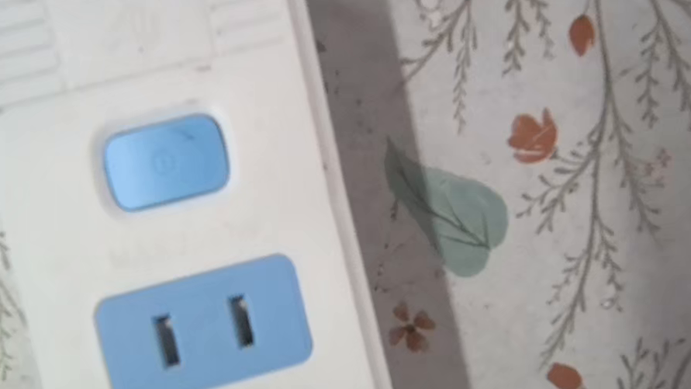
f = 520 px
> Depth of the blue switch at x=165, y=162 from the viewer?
3.4 inches
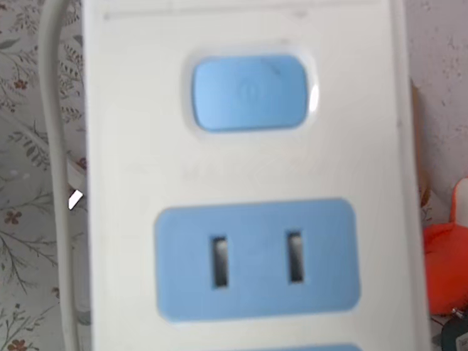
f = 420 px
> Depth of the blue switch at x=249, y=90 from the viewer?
2.9 inches
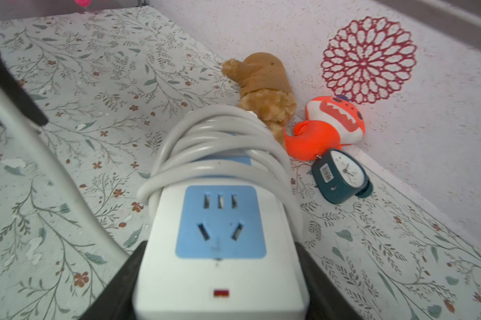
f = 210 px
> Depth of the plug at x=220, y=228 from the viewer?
3.1 inches
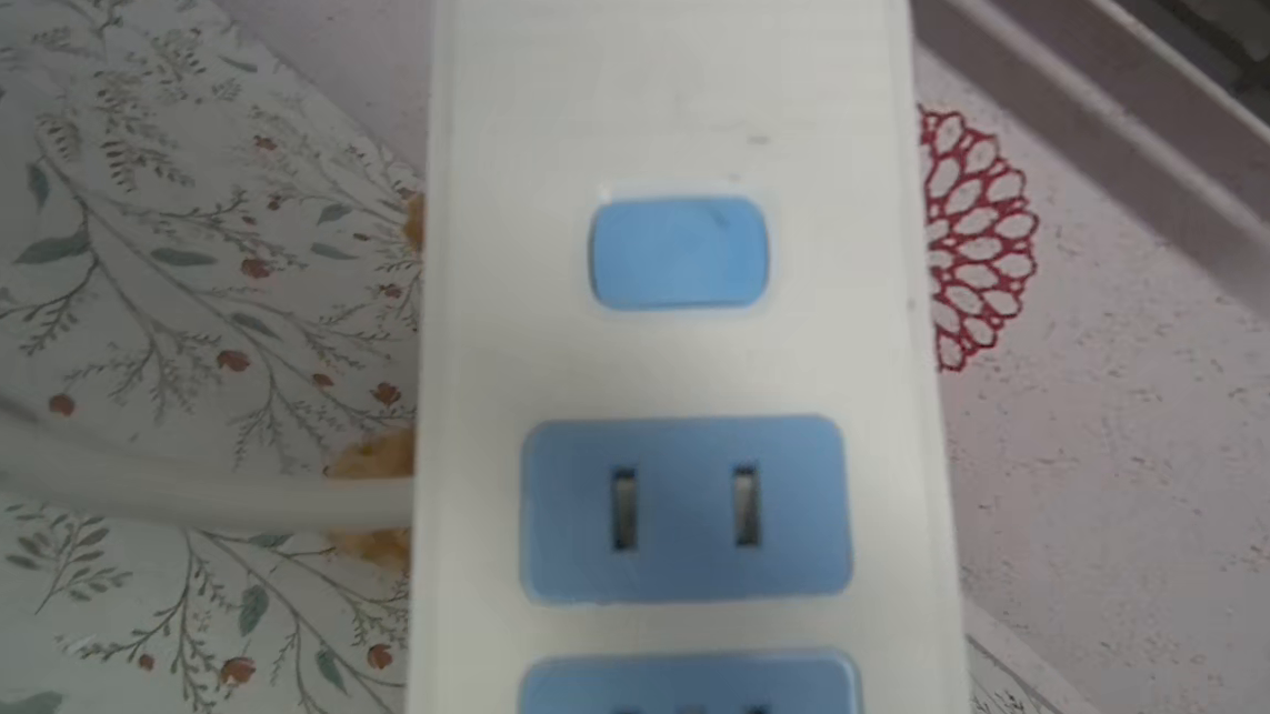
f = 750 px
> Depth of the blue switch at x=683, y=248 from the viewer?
3.4 inches
